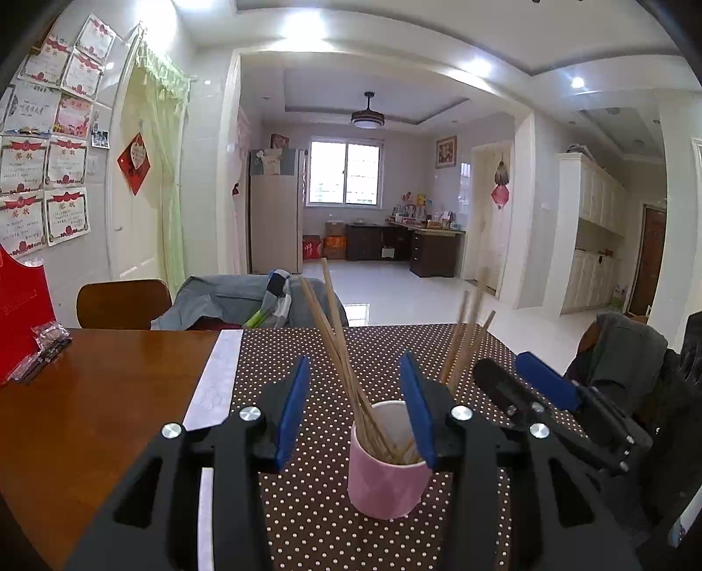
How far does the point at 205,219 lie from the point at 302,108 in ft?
9.82

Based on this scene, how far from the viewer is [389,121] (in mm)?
4006

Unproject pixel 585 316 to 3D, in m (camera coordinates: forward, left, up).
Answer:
(2.620, -3.111, -0.285)

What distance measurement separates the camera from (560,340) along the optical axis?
79.64 inches

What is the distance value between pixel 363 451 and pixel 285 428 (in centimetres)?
13.3

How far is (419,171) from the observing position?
15.510 feet

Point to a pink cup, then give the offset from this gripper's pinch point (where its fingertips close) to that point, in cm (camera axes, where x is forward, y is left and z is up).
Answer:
(386,479), offset (4.4, -2.6, -10.9)

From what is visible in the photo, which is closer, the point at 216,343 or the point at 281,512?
the point at 281,512

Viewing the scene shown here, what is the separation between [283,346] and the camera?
52.2 centimetres

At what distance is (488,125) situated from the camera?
290.2 cm

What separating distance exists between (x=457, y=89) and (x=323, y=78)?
1646 millimetres

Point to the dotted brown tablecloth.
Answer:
(439, 347)

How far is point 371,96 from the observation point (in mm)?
3123

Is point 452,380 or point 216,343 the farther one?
point 216,343

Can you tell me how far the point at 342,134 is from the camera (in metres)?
4.28

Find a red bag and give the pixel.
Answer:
[22,308]

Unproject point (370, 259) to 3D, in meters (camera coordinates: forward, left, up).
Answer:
(4.694, -0.298, 0.608)

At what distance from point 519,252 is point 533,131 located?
1.48m

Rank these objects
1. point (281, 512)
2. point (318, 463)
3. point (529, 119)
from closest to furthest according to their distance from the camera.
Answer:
1. point (281, 512)
2. point (318, 463)
3. point (529, 119)

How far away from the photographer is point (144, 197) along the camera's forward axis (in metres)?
1.30
